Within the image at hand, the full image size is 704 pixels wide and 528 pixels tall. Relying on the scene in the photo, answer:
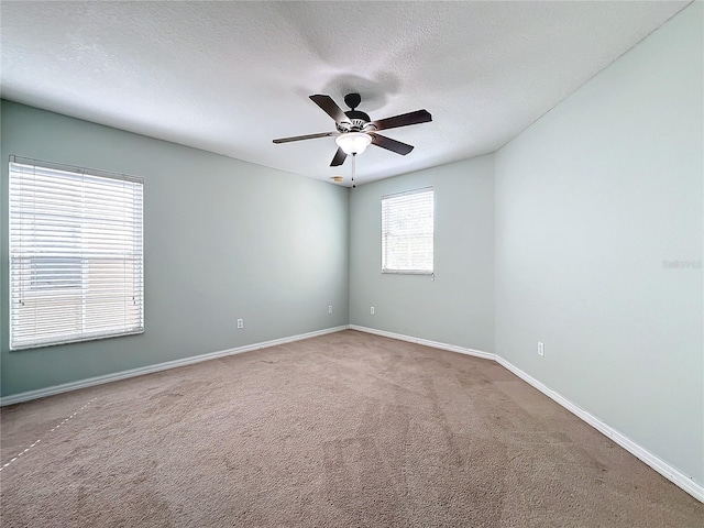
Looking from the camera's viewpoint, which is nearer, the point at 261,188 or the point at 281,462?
the point at 281,462

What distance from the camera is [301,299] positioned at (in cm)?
480

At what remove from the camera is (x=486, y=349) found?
382 centimetres

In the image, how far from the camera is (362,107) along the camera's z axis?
261cm

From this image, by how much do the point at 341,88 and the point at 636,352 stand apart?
2705 mm

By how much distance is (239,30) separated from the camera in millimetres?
1762

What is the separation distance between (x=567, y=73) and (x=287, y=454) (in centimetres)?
324

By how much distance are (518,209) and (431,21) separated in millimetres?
2200

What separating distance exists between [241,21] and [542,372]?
3.57 m

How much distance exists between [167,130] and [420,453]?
146 inches

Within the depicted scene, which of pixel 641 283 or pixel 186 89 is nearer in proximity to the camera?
pixel 641 283

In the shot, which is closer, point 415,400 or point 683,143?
point 683,143

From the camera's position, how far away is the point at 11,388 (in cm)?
257

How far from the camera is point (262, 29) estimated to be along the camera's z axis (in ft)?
5.75

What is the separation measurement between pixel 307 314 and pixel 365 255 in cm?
141

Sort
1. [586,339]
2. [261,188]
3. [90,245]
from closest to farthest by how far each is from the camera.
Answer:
[586,339]
[90,245]
[261,188]

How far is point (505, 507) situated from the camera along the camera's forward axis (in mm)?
1476

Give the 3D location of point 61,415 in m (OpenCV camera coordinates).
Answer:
(-2.30, 1.20, 2.38)

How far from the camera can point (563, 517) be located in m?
1.42

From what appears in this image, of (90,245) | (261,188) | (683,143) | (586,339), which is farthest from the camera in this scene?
(261,188)

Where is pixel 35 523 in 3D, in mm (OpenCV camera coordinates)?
(-1465, 1200, 1394)

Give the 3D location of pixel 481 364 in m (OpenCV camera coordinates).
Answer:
(1.53, 1.19, 3.55)

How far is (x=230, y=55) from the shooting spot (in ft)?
6.49
